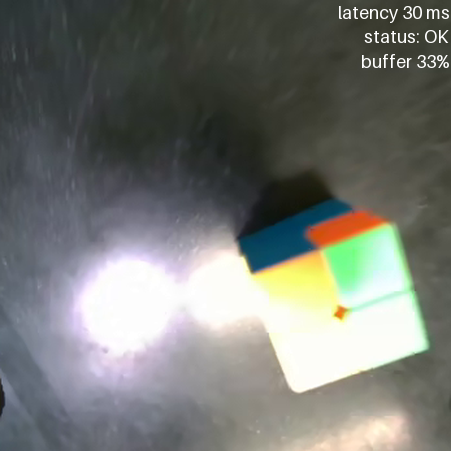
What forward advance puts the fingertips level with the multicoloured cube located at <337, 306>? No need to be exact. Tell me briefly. 0.05 metres more.
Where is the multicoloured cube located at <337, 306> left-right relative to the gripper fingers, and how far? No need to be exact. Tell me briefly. About 0.05 metres to the right, I think.
